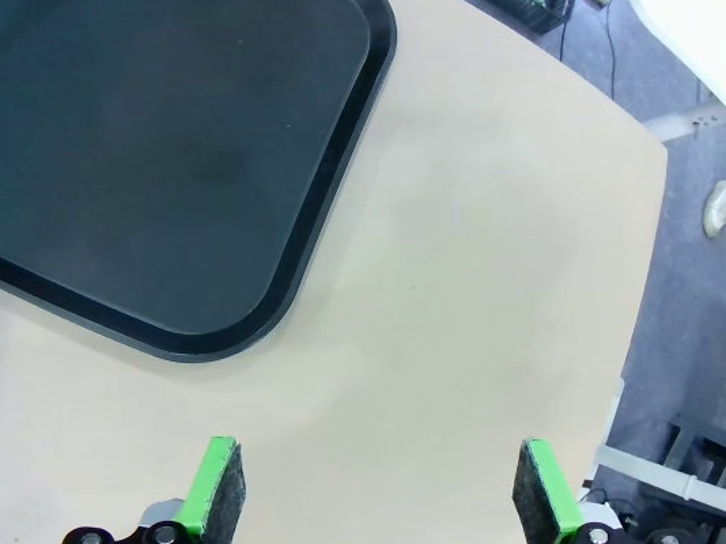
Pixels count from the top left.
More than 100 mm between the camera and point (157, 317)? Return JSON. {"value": true}
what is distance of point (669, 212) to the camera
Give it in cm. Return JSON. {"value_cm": 146.9}
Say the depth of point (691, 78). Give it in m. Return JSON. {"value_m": 1.584}
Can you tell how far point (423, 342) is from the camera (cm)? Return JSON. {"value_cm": 29.3}
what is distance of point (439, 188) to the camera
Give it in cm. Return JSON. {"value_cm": 30.1}
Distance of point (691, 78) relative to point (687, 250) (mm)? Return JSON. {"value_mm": 759}
